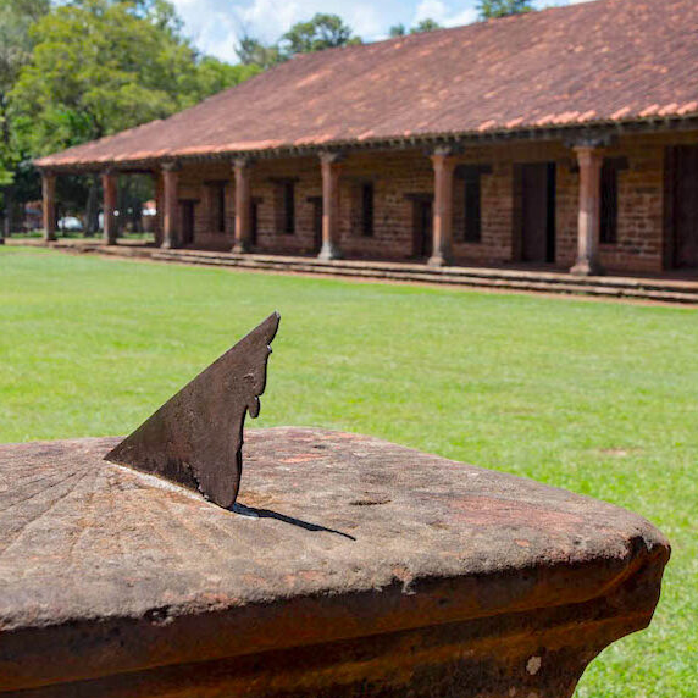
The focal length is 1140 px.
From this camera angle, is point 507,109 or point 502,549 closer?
point 502,549

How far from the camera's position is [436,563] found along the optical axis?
150 cm

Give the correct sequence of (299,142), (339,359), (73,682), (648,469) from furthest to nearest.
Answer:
1. (299,142)
2. (339,359)
3. (648,469)
4. (73,682)

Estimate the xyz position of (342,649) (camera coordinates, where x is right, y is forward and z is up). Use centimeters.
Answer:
(-1, 147, -39)

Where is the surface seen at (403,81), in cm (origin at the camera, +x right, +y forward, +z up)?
(122, 2559, 601)

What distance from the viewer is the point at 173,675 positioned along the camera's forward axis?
4.49 feet

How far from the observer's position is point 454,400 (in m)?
7.92

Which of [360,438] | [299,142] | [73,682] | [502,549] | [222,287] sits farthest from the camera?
[299,142]

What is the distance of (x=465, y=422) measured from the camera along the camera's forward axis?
7.08 meters

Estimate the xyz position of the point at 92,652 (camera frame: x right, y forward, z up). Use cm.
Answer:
(-29, 129, -34)

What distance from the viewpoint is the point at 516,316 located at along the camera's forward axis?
14359 mm

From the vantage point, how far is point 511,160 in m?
22.9

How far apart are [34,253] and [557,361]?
77.1 ft

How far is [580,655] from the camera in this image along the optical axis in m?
1.71

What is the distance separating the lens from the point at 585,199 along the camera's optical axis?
18817mm

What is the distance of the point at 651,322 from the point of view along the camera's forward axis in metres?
13.6

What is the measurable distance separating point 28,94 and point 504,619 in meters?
48.3

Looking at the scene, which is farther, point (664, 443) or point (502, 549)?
point (664, 443)

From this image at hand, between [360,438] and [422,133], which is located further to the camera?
[422,133]

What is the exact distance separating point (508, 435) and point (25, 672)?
557cm

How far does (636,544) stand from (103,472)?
0.84 m

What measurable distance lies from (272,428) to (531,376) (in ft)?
22.5

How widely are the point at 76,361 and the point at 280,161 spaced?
64.4 feet
